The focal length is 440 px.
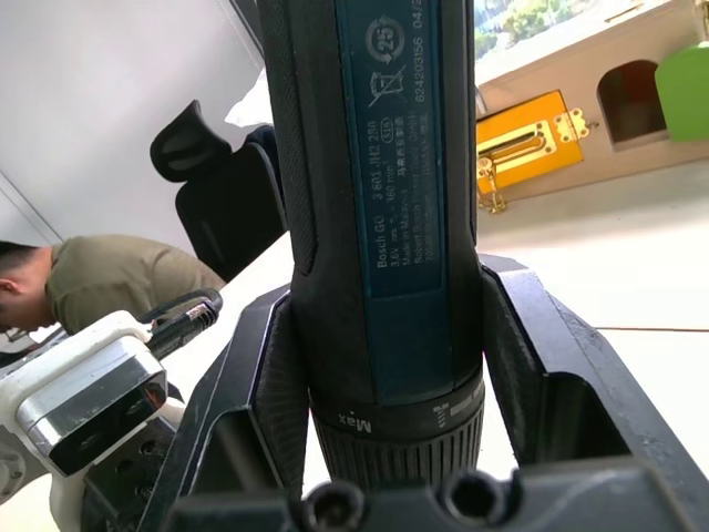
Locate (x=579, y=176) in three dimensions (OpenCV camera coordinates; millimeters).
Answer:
(211, -81, 400)

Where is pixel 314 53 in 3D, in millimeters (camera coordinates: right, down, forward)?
(-6, -30, 61)

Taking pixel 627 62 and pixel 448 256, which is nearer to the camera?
pixel 448 256

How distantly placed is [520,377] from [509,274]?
20 mm

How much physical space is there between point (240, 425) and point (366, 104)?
0.05 meters

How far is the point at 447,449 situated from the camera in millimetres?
84

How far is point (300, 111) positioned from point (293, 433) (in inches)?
2.06

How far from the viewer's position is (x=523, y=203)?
42.7cm

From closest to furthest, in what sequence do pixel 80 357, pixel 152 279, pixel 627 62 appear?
pixel 80 357
pixel 627 62
pixel 152 279

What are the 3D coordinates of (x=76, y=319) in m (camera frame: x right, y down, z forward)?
(-0.568, 0.116, 0.883)

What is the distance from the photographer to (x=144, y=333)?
6.20 inches

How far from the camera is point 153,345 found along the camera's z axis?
16.1cm

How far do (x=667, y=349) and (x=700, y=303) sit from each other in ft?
0.13

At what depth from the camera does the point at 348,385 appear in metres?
0.08

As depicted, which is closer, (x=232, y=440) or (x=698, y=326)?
(x=232, y=440)

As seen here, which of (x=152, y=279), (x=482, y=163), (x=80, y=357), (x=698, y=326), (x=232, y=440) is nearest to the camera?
(x=232, y=440)

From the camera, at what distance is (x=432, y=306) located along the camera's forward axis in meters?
0.07

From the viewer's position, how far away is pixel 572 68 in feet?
1.15

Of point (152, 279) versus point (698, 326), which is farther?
point (152, 279)

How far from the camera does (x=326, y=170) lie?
0.07 meters

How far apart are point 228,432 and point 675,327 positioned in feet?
0.84

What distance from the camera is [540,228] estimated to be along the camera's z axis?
37.4cm
